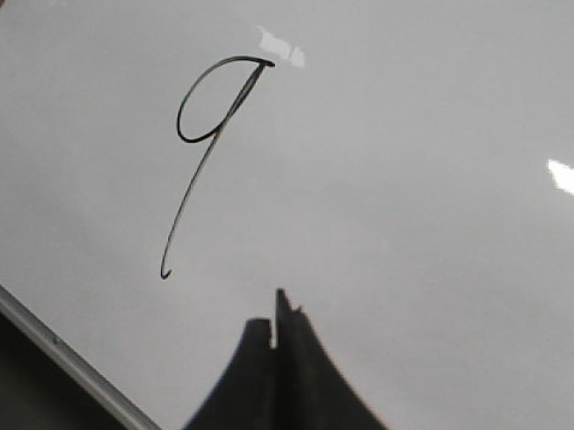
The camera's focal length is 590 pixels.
Would point (351, 423) be more than 20 centimeters from the camera in this shot?
(A) Yes
(B) No
Answer:
(B)
Would point (231, 335) be more than 50 centimeters from the camera in this shot?
(A) Yes
(B) No
Answer:
(B)
Would point (231, 79) be more than 20 centimeters from the camera in this shot?
(A) No
(B) Yes
Answer:
(B)
Would point (533, 351) be more than 80 centimeters from the camera in this shot?
(A) No
(B) Yes
Answer:
(A)
Would point (490, 334) be more than 15 centimeters from the camera in this shot?
(A) Yes
(B) No
Answer:
(A)
Would point (111, 28) be more than 90 centimeters from the camera in this shot?
(A) Yes
(B) No
Answer:
(B)
